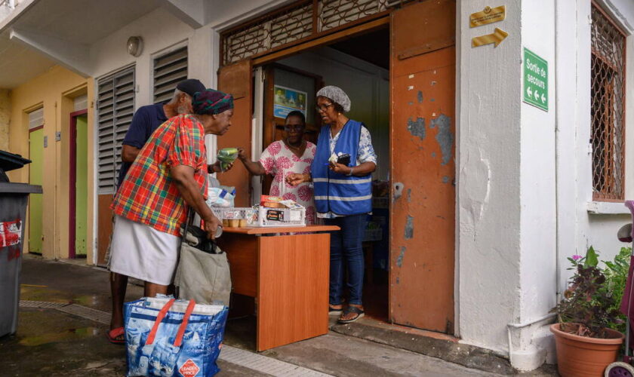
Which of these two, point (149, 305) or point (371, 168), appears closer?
point (149, 305)

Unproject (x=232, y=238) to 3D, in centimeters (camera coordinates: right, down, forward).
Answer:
(-60, 35, 337)

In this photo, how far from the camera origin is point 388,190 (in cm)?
566

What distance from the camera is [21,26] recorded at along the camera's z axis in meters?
6.69

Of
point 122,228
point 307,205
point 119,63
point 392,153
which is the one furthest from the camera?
point 119,63

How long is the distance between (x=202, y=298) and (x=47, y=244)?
7.19 meters

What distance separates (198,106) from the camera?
3033 mm

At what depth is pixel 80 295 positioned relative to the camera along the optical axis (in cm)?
512

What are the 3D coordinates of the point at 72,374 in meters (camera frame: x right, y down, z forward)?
(-1.40, 1.07, 2.74)

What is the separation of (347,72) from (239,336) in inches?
155

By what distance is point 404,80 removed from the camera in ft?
11.8

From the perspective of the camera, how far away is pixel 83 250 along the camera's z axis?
8508mm

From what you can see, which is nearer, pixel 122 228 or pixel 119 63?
pixel 122 228

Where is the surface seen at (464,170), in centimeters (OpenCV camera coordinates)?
(99, -12, 322)

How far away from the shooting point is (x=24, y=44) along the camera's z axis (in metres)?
6.91

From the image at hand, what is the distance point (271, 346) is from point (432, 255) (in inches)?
50.8

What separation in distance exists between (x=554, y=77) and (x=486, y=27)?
0.73m

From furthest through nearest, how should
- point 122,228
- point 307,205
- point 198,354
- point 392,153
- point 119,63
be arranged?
1. point 119,63
2. point 307,205
3. point 392,153
4. point 122,228
5. point 198,354

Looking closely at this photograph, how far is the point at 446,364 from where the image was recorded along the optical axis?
2.99 m

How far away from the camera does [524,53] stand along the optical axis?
9.88 ft

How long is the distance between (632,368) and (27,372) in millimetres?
3384

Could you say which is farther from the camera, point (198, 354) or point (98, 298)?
point (98, 298)

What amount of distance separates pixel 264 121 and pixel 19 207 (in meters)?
2.42
